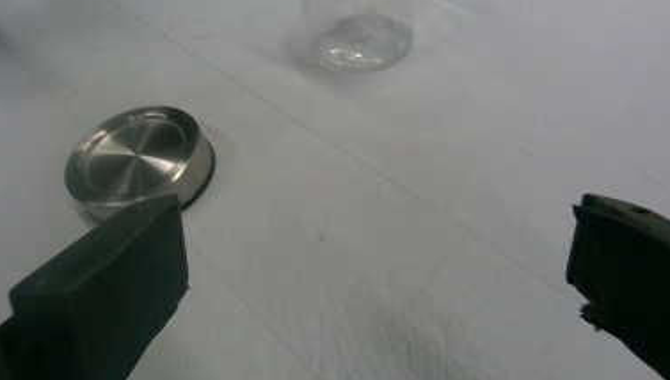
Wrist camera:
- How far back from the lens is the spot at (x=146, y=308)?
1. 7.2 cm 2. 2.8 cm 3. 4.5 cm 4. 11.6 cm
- 1
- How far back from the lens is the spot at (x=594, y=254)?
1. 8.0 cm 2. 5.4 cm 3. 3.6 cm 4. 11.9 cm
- 1
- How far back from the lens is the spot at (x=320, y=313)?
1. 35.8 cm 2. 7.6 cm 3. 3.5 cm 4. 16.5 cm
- 4
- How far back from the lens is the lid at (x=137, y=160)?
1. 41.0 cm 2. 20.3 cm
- 2
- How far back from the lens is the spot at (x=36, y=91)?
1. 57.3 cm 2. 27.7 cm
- 2
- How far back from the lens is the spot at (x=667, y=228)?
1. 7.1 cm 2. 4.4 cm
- 1
